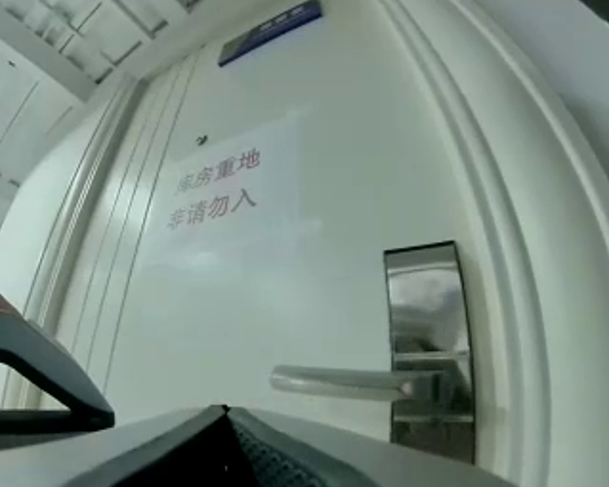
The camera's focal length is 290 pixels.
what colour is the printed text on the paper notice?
Red
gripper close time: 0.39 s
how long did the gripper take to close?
The gripper took 0.39 s to close.
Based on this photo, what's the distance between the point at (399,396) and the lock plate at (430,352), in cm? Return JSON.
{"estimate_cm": 5}
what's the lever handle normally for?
It's used to unlatch and open the door.
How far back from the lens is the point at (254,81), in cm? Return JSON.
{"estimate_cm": 56}
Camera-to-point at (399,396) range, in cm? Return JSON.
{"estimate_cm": 22}
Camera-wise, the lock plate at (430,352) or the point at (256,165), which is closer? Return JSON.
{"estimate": "lock plate at (430,352)"}
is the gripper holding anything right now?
No, nothing visible
